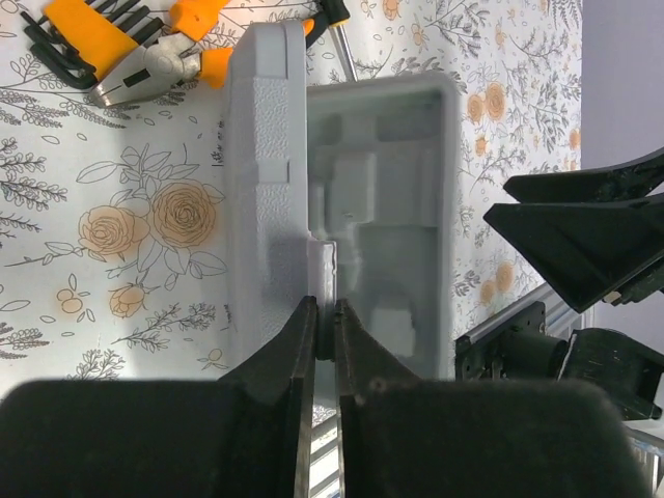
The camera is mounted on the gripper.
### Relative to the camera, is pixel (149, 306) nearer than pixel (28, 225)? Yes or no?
No.

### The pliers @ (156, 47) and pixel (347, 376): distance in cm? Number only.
20.1

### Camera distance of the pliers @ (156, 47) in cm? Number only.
20.2

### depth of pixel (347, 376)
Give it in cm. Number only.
7.8

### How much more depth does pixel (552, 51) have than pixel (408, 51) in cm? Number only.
16.8

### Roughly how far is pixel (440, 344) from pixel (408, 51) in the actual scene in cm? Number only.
27.2

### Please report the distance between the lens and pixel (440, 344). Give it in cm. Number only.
17.2

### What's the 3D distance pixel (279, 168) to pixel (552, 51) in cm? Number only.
52.2

